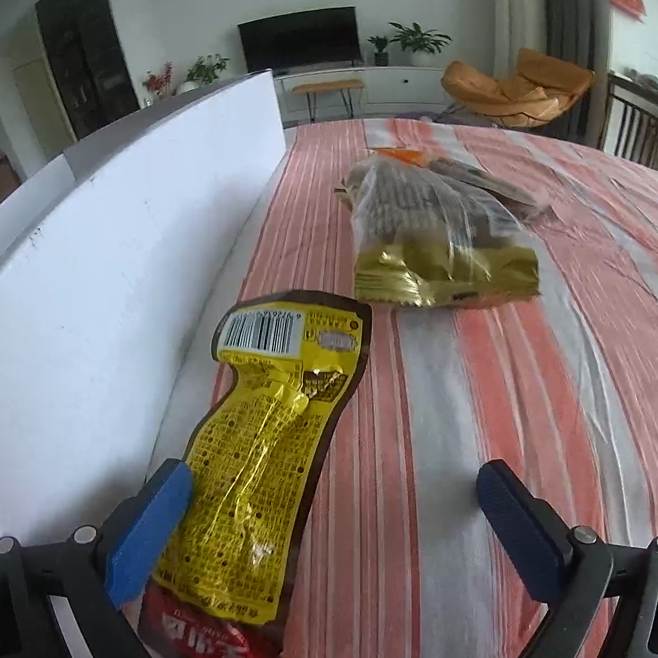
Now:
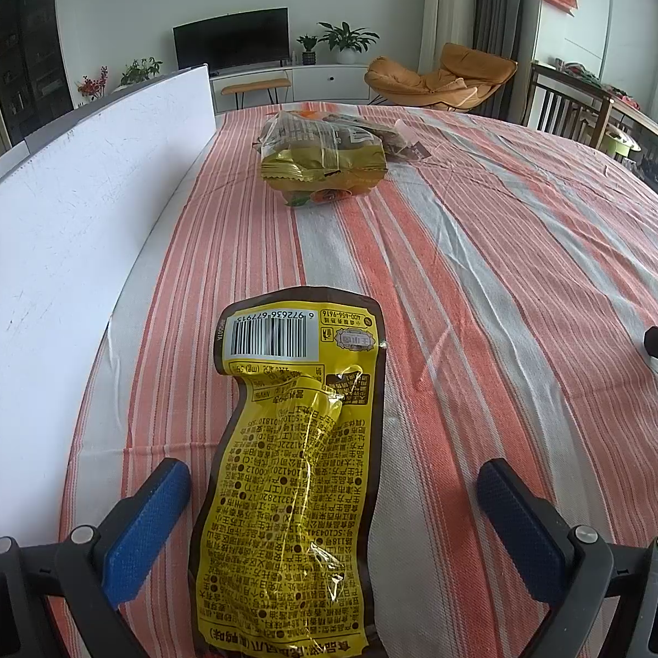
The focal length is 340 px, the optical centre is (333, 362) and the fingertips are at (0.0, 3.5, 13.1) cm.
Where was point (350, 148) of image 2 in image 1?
[488, 246]
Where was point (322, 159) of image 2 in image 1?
[449, 264]
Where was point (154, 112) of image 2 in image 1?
[214, 129]
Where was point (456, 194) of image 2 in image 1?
[593, 290]
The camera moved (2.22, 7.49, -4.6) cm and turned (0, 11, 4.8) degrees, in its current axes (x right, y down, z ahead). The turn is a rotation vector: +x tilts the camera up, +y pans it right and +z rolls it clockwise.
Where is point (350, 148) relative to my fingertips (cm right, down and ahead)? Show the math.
Same point in image 1: (488, 246)
Lens distortion: too large to triangulate
Estimated depth ≈ 16.2 cm
Right of the camera ≈ 0.9 cm
Down from the camera ≈ -11.9 cm
Offset = (right, down, depth) − fingertips = (0.9, -11.9, 16.2) − (0.0, 3.5, 13.1) = (0.9, -15.4, 3.1) cm
Between the fingers? no
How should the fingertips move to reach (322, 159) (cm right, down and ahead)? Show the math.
Same point in image 1: (449, 264)
Lens distortion: too large to triangulate
Estimated depth ≈ 16.0 cm
Right of the camera ≈ -0.6 cm
Down from the camera ≈ -11.0 cm
Offset = (right, down, depth) − fingertips = (-0.6, -11.0, 16.0) − (0.0, 3.5, 13.1) = (-0.6, -14.5, 2.9) cm
Between the fingers? no
